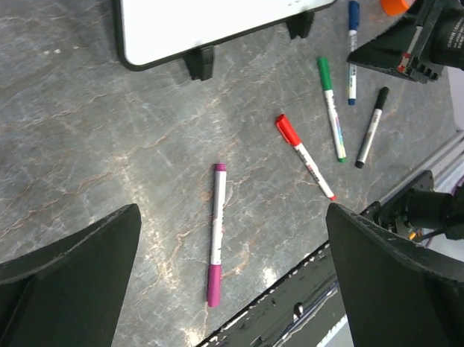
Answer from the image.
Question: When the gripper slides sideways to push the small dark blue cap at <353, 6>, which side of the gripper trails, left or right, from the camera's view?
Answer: left

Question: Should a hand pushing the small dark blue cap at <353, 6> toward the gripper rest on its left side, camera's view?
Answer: no

